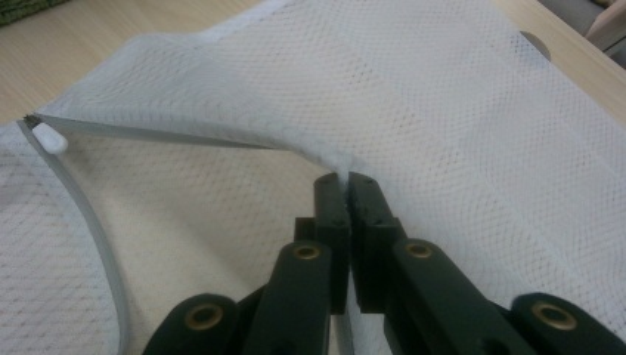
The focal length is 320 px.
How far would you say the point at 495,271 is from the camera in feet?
0.715

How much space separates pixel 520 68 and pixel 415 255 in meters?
0.315

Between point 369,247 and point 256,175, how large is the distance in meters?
0.142

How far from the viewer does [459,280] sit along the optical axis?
2.40 inches

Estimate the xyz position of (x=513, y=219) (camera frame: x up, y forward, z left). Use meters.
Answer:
(-0.031, 0.235, -0.148)

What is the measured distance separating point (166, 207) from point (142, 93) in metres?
0.073

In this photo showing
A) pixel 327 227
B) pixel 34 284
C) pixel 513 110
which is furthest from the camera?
pixel 513 110

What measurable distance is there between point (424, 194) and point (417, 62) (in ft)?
0.399

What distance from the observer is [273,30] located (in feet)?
0.853

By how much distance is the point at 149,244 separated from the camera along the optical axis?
7.36 inches

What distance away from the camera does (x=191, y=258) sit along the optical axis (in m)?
0.188

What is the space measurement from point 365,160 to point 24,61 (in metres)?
0.238

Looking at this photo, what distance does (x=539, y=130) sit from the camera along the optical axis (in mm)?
277

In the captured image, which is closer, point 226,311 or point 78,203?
point 226,311

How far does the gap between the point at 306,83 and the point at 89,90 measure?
143mm

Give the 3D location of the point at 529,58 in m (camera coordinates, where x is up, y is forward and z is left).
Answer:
(0.115, 0.308, -0.210)

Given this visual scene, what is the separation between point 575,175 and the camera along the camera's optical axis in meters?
0.264

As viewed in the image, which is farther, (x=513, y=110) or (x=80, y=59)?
(x=513, y=110)

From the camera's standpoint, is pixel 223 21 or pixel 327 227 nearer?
pixel 327 227

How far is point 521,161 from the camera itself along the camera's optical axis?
0.847 feet

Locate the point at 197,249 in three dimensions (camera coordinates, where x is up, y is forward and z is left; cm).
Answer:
(-4.3, 19.0, 6.8)

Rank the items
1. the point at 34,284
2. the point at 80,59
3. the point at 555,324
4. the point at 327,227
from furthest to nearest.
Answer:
1. the point at 80,59
2. the point at 34,284
3. the point at 327,227
4. the point at 555,324

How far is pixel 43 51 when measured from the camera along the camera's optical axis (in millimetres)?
216
